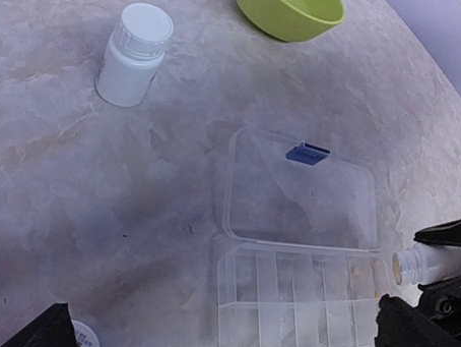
**Question:** If the small blue latch at x=308, y=153 were moved halfway toward the small open white bottle at x=427, y=263, would it then be right of the small open white bottle at x=427, y=263 in the camera's view?
1. yes 2. no
**Answer:** 2

**Question:** If a cover slid in from the right edge of the image, would the small open white bottle at x=427, y=263 be hidden before or after the small blue latch at x=308, y=153?
1. after 2. before
**Answer:** 2

**Question:** Viewing this photo on a small screen that starts at the top and scrolls down, which of the small open white bottle at x=427, y=263 or the small blue latch at x=308, y=153 comes into view first?
1. the small open white bottle 2. the small blue latch
**Answer:** 2

